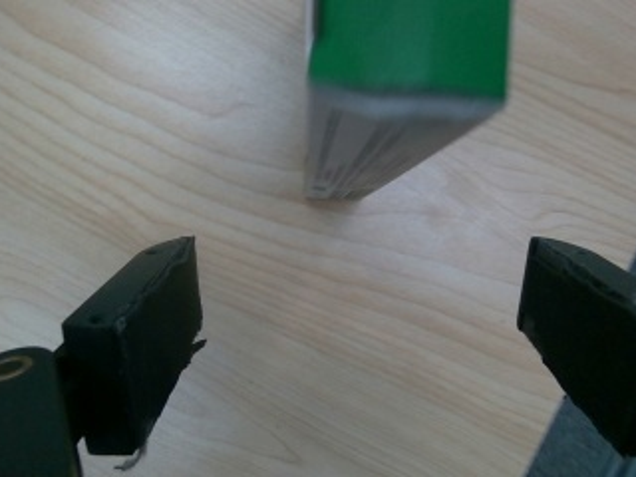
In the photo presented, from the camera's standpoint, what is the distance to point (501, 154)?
203mm

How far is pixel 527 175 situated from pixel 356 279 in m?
0.096

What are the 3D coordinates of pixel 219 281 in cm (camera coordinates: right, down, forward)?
(-4.4, 1.9, 19.4)

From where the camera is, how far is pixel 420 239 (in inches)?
7.90

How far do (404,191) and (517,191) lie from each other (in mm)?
55

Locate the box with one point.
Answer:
[408,90]

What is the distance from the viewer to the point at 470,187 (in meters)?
0.202

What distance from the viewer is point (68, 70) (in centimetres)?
18.8

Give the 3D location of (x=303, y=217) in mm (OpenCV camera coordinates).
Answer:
(-7, -9, 196)

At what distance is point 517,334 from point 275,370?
0.381ft

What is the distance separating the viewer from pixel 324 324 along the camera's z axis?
0.649 ft

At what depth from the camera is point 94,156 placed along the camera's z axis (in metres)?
0.189

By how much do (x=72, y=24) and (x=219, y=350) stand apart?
0.156 metres

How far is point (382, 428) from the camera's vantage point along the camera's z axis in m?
0.200

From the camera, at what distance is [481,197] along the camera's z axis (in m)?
0.203
